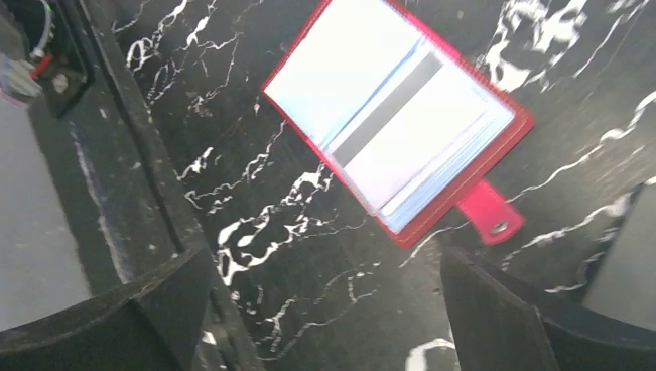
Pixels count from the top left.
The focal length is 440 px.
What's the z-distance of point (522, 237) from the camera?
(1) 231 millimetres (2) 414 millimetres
1
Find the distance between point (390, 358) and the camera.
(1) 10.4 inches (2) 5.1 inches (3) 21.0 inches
1
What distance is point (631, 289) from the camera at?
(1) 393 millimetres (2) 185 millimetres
2
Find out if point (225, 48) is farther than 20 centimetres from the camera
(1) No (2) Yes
2
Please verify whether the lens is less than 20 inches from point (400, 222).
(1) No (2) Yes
2
